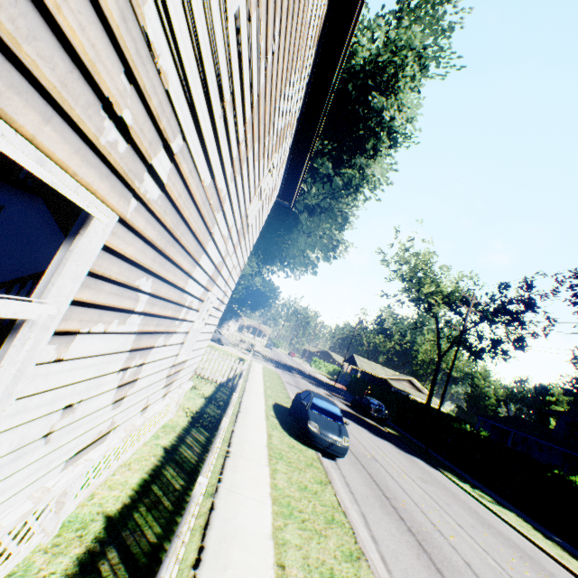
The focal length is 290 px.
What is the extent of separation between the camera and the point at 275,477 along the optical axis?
7.16 m

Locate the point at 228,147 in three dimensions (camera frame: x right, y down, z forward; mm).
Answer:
(-776, -1799, 3678)

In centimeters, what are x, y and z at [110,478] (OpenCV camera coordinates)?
(-301, 319, 488)

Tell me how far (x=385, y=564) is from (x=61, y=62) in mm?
8411

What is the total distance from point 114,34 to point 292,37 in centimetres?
383

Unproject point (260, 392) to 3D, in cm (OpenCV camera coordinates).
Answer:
(-163, 593, 1656)

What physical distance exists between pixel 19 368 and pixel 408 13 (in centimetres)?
2492

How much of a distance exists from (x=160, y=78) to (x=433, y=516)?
12.7m

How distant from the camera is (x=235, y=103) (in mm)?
3320

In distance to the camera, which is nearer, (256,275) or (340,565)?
(340,565)

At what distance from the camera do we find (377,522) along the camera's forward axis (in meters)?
7.34

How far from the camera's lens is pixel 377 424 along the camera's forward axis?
24.1 metres

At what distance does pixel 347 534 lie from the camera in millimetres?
6008

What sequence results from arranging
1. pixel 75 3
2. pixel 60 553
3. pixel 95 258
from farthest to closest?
pixel 60 553 → pixel 95 258 → pixel 75 3

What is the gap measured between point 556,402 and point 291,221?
68.3 m

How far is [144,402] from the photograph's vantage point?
482 cm

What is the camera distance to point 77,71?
4.57 feet

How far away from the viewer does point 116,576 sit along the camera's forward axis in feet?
11.0

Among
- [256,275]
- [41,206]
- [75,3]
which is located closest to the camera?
[75,3]

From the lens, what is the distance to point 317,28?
218 inches

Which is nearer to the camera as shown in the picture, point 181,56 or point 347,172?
point 181,56

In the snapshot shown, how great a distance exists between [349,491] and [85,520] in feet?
23.1

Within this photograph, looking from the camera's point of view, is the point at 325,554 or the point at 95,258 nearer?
the point at 95,258
